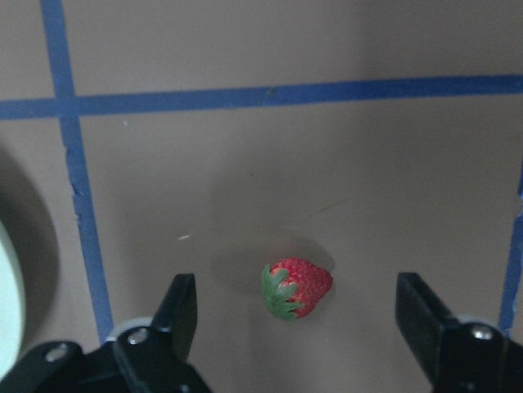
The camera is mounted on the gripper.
Which side of the image centre has room free of the plate near (11, 282), left or right?
a. left
b. right
b.
If the robot turned its wrist camera as little as possible so that the plate near (11, 282) just slipped out of view, would it turn left or right?
a. right
b. left
a.
